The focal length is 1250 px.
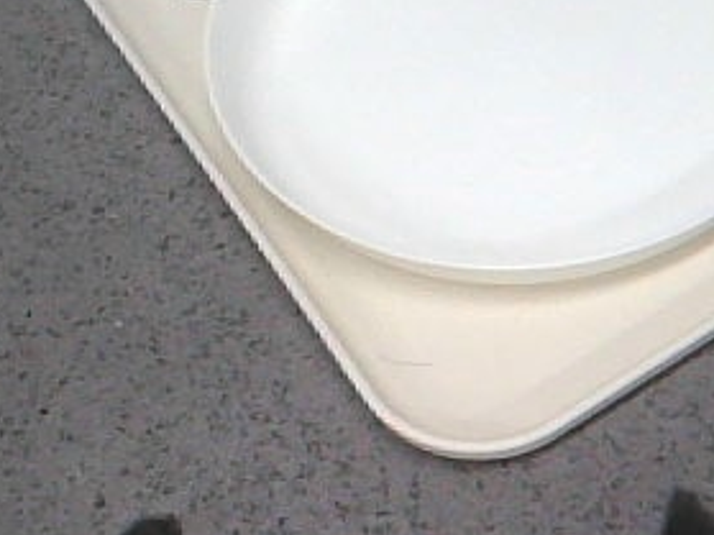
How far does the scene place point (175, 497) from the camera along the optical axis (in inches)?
12.31

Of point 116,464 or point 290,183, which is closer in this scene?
point 116,464

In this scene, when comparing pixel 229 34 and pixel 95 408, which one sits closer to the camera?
pixel 95 408

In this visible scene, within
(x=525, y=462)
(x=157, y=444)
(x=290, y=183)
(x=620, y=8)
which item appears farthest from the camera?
(x=620, y=8)

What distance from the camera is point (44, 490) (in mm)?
320

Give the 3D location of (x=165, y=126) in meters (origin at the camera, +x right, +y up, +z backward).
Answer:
(-0.058, 0.042, -0.385)

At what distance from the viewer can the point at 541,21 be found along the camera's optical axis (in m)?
0.380

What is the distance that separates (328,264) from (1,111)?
12.7cm

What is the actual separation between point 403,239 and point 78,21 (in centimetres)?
14.7

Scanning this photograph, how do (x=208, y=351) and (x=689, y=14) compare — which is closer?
(x=208, y=351)

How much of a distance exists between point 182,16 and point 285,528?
0.595 ft

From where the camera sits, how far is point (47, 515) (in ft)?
1.036

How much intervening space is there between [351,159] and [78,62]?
10.4 cm

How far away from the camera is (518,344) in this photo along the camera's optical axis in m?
0.319

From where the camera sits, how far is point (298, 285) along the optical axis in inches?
12.95

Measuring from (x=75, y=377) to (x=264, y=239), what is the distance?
6.2 cm

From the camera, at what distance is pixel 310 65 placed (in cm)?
38.5

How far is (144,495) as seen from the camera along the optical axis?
12.38 inches

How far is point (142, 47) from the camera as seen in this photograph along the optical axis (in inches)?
15.86

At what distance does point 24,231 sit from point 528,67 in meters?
0.154

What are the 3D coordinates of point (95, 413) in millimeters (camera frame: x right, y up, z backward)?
(-68, -38, -331)

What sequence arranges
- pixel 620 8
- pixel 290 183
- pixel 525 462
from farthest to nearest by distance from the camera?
pixel 620 8, pixel 290 183, pixel 525 462

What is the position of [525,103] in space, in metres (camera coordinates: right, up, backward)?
(0.049, 0.047, -0.363)
